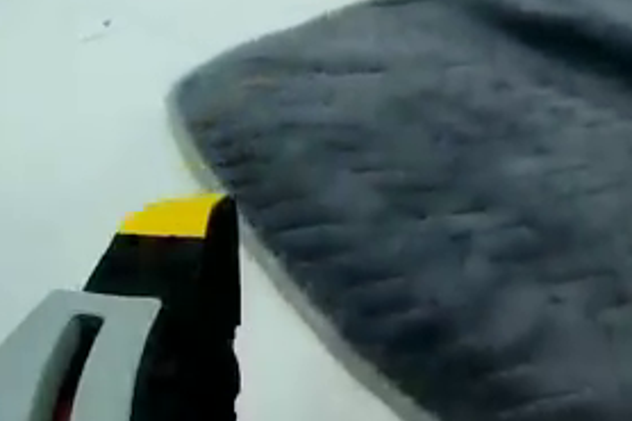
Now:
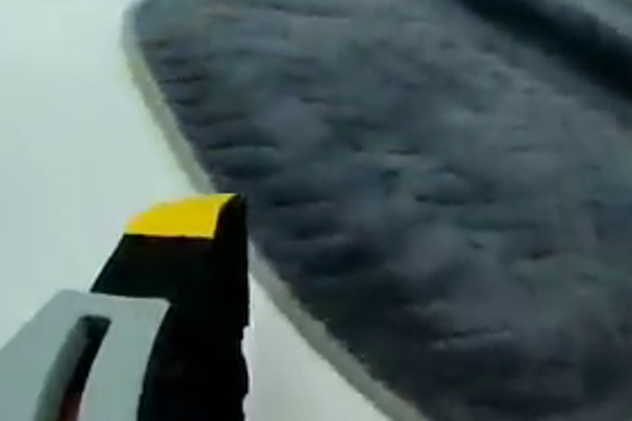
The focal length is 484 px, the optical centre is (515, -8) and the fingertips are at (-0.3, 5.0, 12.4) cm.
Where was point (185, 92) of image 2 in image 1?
[236, 173]
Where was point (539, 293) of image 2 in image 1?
[615, 348]
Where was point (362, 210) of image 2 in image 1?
[434, 281]
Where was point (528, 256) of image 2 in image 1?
[613, 303]
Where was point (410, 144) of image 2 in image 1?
[473, 202]
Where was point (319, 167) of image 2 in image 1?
[385, 240]
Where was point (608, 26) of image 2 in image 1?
out of view
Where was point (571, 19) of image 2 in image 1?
[623, 37]
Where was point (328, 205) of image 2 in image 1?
[399, 281]
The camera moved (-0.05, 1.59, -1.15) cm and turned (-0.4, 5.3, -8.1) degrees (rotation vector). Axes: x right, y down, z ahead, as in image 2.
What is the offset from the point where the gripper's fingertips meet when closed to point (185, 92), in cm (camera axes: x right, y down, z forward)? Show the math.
Same point in image 1: (236, 173)
Lens distortion: too large to triangulate
Depth ≈ 18.6 cm
Right of the camera ≈ -15.6 cm
Down from the camera ≈ 4.7 cm
Offset = (right, down, depth) - fingertips = (-15.6, 4.7, 18.6) - (-0.3, 5.0, 12.4) = (-15.3, -0.3, 6.2) cm
Would the fingertips close on that exact spot? no
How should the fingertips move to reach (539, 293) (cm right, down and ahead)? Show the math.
Same point in image 1: (615, 348)
Lens distortion: too large to triangulate
Depth ≈ 13.9 cm
Right of the camera ≈ 0.8 cm
Down from the camera ≈ 10.1 cm
Offset = (right, down, depth) - fingertips = (0.8, 10.1, 13.9) - (-0.3, 5.0, 12.4) = (1.1, 5.1, 1.5) cm
Would the fingertips close on that exact spot? no
